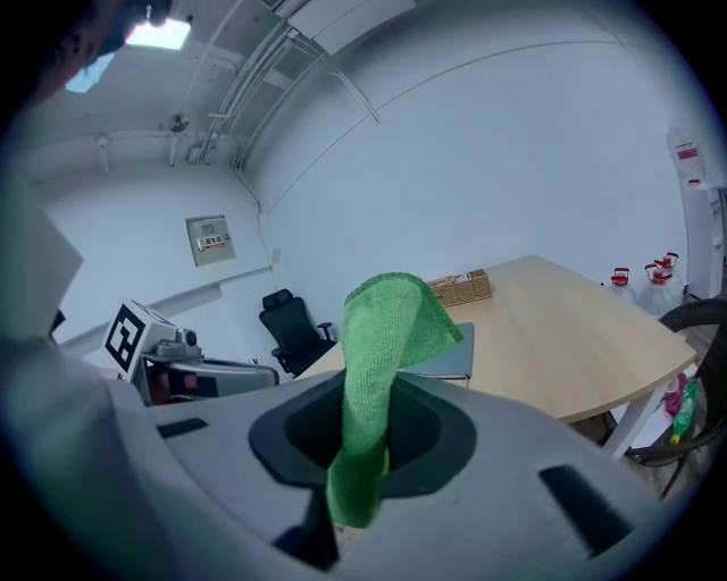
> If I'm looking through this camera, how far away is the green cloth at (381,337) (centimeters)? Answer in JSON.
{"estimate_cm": 9.1}
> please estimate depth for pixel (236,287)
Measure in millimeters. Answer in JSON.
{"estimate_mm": 1666}
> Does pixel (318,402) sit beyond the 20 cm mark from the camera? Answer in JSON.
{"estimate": false}
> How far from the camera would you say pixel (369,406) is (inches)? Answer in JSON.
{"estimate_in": 3.2}
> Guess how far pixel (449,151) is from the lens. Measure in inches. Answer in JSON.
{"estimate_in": 34.1}
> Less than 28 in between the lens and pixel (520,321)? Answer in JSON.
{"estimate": true}
